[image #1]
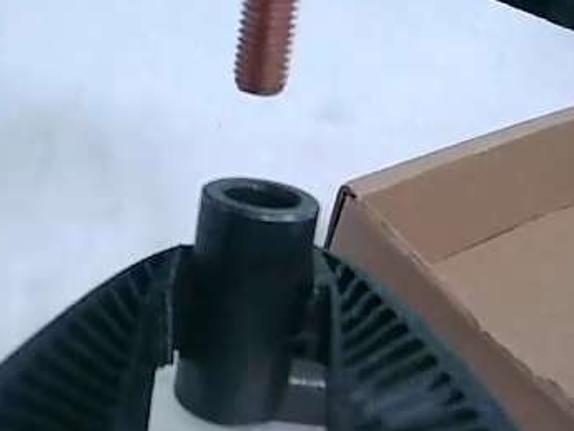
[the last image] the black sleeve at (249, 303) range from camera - 0.119 m
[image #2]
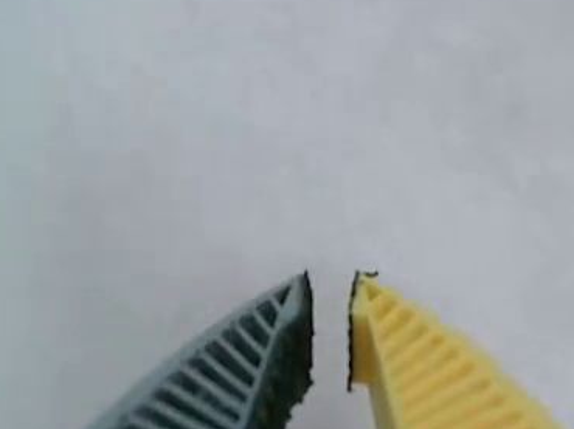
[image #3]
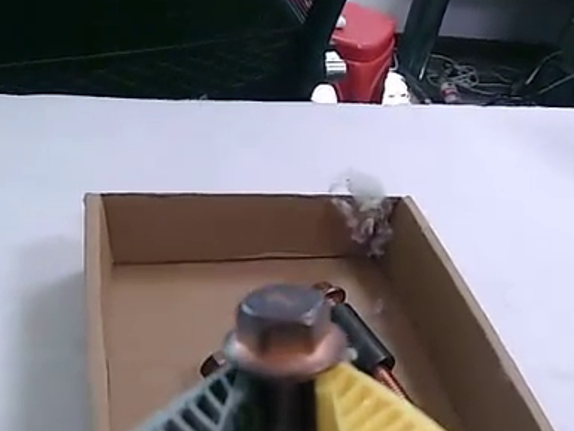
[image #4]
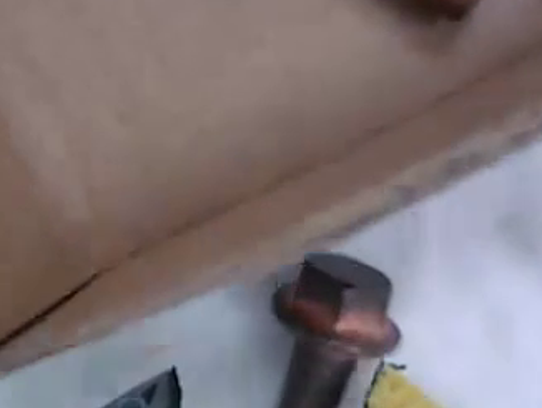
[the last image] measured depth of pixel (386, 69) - 0.146 m
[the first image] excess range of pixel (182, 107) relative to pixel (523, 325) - 0.098 m
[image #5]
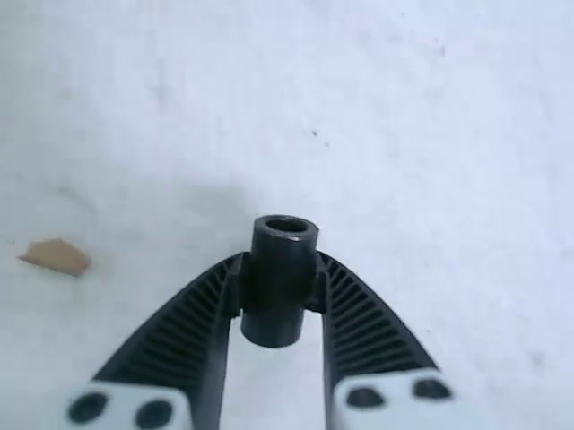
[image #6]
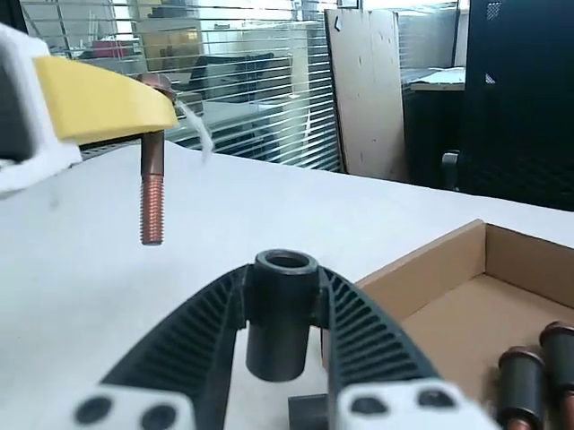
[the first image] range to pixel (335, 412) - 0.093 m
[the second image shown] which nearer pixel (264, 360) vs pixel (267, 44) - pixel (264, 360)
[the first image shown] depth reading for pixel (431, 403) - 0.094 m
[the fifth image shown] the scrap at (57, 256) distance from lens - 0.158 m
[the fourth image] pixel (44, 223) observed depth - 0.143 m
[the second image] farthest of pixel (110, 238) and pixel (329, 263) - pixel (110, 238)
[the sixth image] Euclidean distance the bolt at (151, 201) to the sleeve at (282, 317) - 0.083 m
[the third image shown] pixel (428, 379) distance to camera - 0.360 m
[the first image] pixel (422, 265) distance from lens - 0.180 m
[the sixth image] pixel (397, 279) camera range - 0.241 m
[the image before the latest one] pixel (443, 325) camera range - 0.180 m
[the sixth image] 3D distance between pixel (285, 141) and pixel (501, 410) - 1.102 m
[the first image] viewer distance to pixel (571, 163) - 0.263 m
